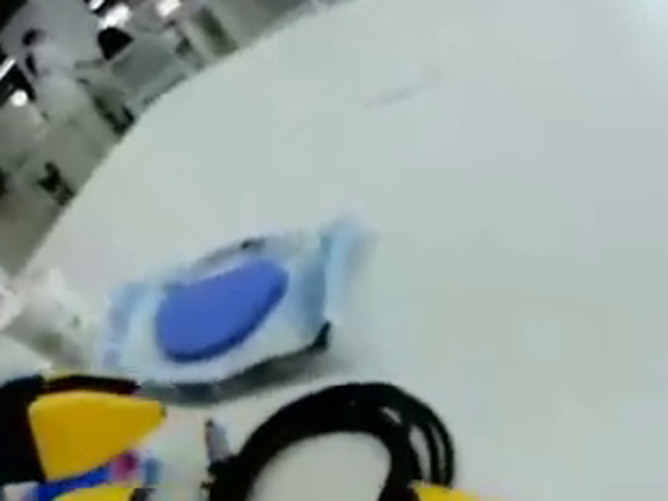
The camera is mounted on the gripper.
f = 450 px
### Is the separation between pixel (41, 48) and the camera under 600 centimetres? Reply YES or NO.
YES

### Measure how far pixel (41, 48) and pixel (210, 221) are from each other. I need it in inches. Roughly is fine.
137 inches

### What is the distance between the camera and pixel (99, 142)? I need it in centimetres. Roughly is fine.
321 centimetres

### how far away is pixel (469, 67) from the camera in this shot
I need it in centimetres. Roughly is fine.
41 centimetres

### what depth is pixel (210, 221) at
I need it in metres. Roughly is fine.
0.42 metres

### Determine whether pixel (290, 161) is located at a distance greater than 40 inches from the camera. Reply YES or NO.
NO

